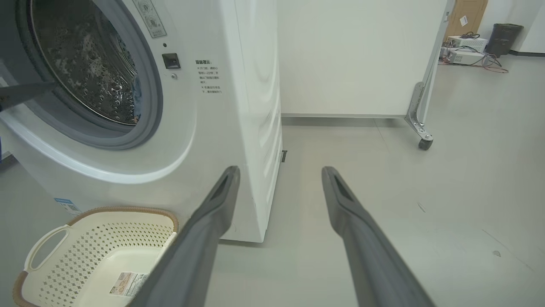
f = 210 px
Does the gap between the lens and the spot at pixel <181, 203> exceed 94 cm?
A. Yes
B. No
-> B
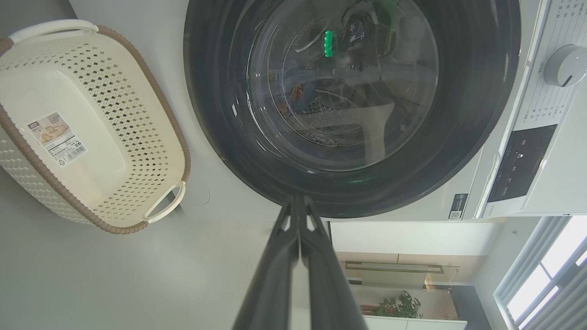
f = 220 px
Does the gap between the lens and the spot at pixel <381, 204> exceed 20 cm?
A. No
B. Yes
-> B
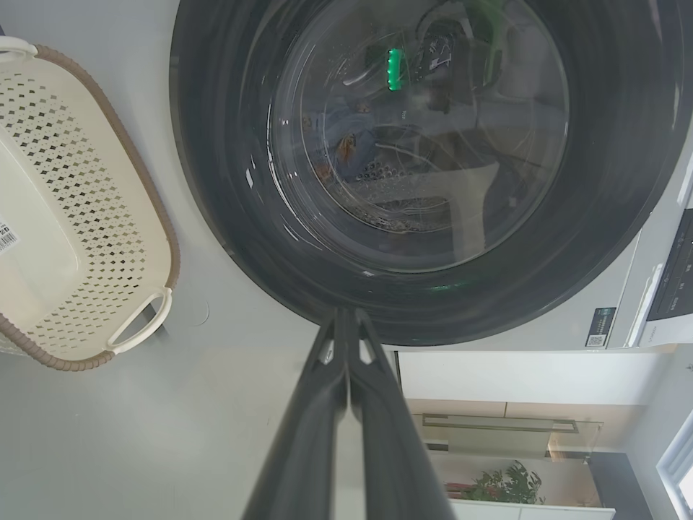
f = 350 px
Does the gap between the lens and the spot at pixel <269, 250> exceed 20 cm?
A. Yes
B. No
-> A
